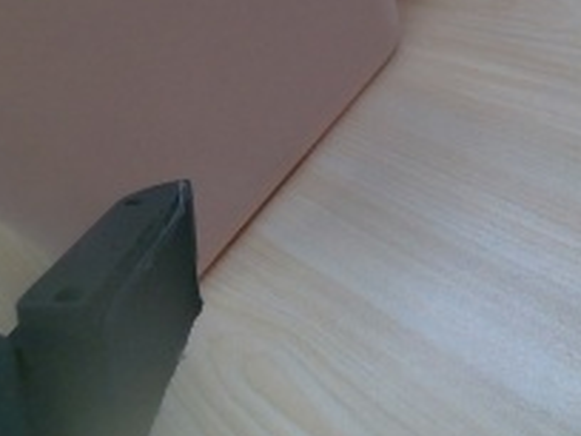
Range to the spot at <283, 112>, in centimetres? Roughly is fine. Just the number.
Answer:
22
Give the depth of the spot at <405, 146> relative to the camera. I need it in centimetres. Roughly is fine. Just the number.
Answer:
22
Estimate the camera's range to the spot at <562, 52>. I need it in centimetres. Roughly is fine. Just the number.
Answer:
22
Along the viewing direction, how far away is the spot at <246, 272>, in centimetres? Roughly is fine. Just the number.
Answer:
23
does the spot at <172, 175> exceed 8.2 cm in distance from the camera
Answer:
Yes
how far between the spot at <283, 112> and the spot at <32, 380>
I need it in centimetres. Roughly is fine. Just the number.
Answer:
16
